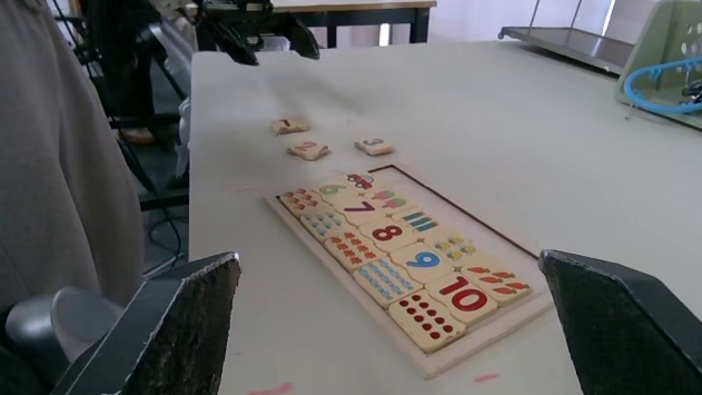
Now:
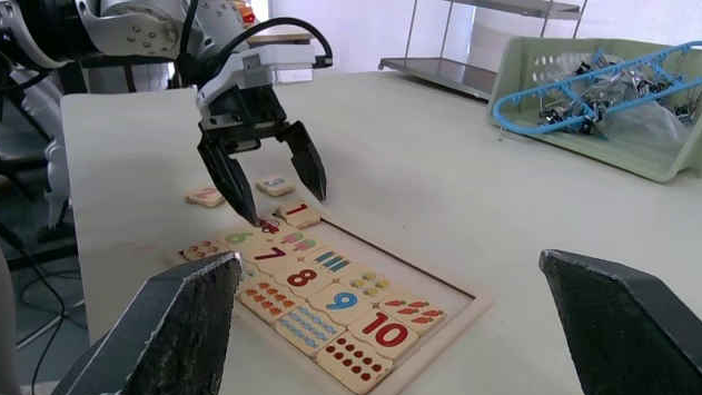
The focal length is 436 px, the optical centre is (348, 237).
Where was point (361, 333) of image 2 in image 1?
[437, 293]
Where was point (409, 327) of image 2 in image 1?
[490, 296]
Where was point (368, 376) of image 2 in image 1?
[438, 335]
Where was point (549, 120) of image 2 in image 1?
[693, 99]
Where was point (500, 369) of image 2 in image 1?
hidden
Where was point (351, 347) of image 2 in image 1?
[425, 305]
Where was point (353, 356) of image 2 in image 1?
[425, 314]
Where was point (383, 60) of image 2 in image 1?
[504, 29]
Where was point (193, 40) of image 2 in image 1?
moved
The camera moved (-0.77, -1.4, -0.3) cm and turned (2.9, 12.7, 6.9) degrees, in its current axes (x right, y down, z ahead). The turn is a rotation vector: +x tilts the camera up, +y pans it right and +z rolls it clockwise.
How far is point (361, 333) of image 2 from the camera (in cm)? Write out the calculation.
Same point in image 1: (437, 293)
Lens distortion: small
Corrected for the turn = (437, 293) rotated by (-2.9, -12.7, -6.9) degrees = (347, 309)
Shift in y = 309 - 333 = -24 px
Pixels from centre = 309 - 237 = 72 px
Depth = (focal length * move down - pixels from centre * move ahead) / shift = (436 * (-1.4) - 72 * (-0.3)) / (-24) = (-610.4 - (-21.6)) / (-24) = -588.8 / (-24) = 24.5 cm
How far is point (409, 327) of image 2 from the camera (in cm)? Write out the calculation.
Same point in image 1: (490, 296)
Lens distortion: small
Corrected for the turn = (490, 296) rotated by (-2.9, -12.7, -6.9) degrees = (397, 304)
Shift in y = 304 - 327 = -23 px
Pixels from centre = 304 - 237 = 67 px
Depth = (focal length * move down - pixels from centre * move ahead) / shift = (436 * (-1.4) - 67 * (-0.3)) / (-23) = (-610.4 - (-20.1)) / (-23) = -590.3 / (-23) = 25.7 cm
